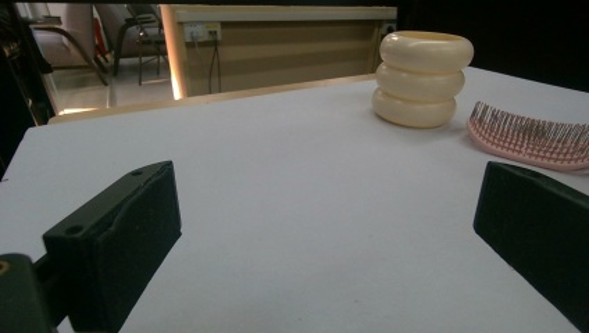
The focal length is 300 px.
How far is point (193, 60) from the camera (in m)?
1.47
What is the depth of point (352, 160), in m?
0.29
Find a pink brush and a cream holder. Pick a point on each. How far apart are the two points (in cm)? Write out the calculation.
Pink brush: at (542, 143), depth ≈ 29.8 cm
Cream holder: at (425, 57), depth ≈ 32.0 cm
Difference in the image plane ≈ 14.2 cm
Depth difference = 32.0 - 29.8 = 2.2 cm
Distance = √(difference in the image plane² + depth difference²) = √(14.2² + 2.2²) = 14.4 cm
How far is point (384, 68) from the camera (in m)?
0.36
